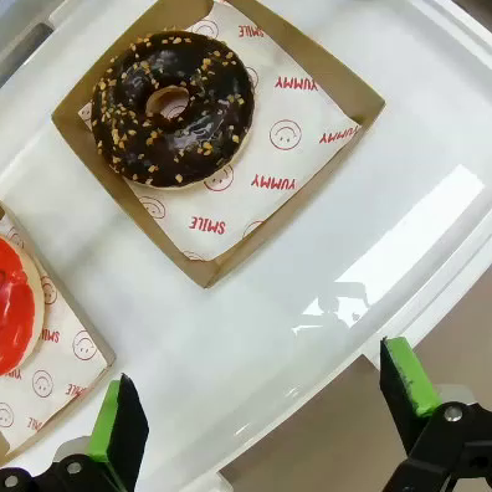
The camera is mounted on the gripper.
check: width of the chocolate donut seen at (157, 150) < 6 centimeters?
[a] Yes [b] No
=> [b]
